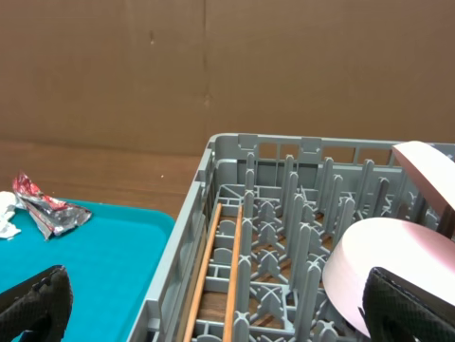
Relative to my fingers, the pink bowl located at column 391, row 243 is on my right.
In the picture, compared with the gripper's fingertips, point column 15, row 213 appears higher.
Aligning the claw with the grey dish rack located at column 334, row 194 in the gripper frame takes 15.0 cm to the right and 12.2 cm down.
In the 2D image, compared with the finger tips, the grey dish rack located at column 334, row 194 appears higher.
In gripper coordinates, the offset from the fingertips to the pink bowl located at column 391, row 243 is 14.4 cm to the right, 8.9 cm down and 13.4 cm forward.
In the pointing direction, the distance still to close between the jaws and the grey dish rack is 27.7 cm.
